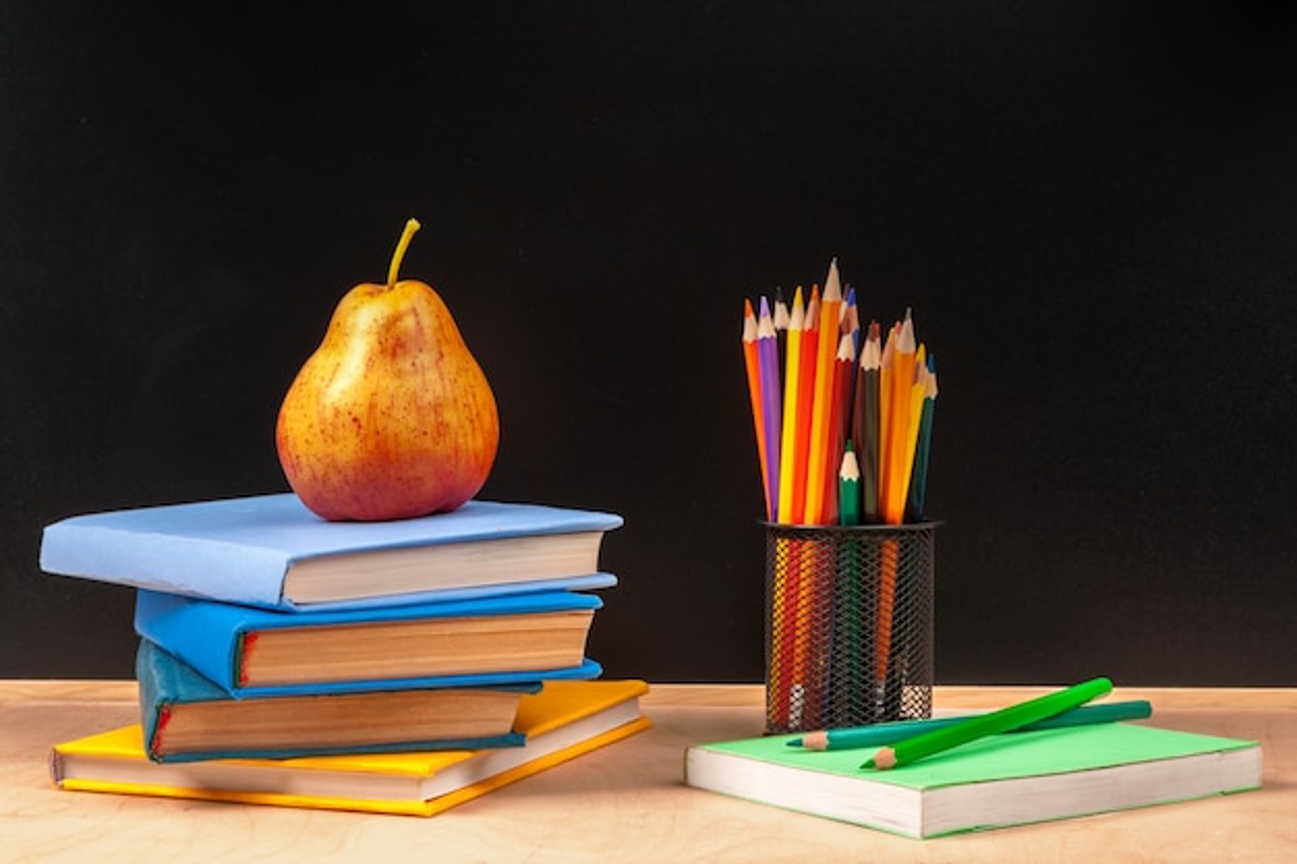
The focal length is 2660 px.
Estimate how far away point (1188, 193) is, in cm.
128.2
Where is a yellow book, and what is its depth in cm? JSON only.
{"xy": [365, 775], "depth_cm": 105.4}
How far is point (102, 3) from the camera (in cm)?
130.4
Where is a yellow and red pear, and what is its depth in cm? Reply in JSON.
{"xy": [388, 409], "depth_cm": 112.8}
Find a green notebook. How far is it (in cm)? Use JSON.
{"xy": [983, 778], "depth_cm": 101.5}
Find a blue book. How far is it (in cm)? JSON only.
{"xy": [328, 552], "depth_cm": 104.7}
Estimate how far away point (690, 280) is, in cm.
130.0
